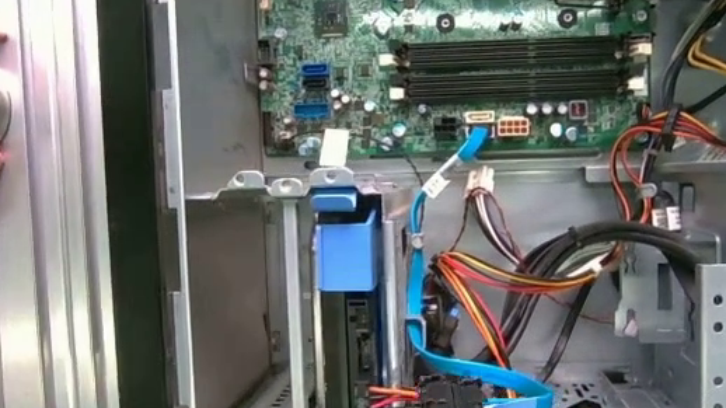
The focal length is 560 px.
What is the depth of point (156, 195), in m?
0.206
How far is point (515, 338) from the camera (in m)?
0.306
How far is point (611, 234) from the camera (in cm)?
29.4
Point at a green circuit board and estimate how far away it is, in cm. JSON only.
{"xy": [345, 14], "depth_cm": 35.4}
